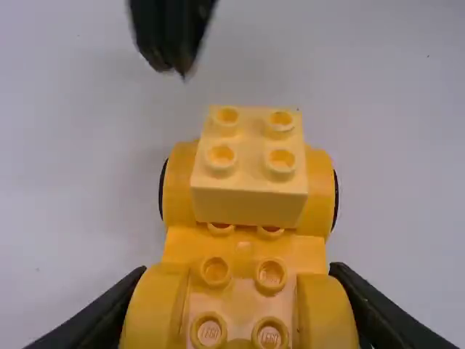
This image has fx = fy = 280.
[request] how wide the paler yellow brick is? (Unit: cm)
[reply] roughly 3.2 cm
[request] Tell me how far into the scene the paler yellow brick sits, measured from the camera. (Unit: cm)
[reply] roughly 7.8 cm
